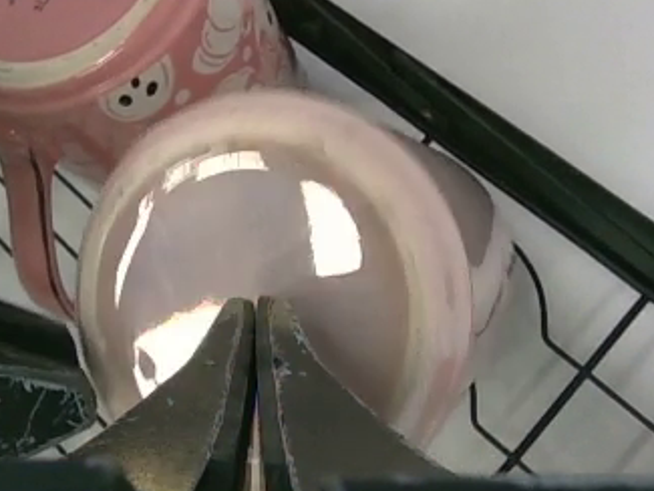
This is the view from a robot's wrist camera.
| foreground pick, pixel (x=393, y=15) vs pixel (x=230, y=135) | pixel (x=230, y=135) |
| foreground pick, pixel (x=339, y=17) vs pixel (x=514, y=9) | pixel (x=339, y=17) |
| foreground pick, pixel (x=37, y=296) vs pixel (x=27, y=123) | pixel (x=27, y=123) |
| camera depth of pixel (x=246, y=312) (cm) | 13 |
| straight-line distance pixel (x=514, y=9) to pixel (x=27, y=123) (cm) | 21 |
